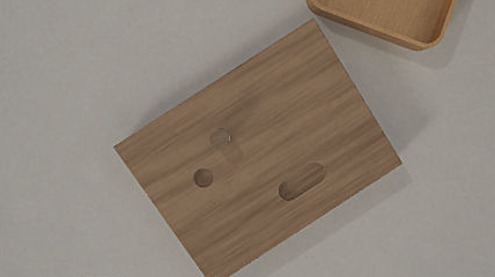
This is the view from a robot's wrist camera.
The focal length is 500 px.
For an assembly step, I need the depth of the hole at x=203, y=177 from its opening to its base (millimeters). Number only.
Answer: 3
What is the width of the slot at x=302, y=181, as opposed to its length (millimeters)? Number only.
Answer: 11
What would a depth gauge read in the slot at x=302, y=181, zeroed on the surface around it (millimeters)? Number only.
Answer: 3
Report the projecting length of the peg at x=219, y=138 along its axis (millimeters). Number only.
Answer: 12
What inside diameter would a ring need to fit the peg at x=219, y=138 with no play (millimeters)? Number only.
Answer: 9
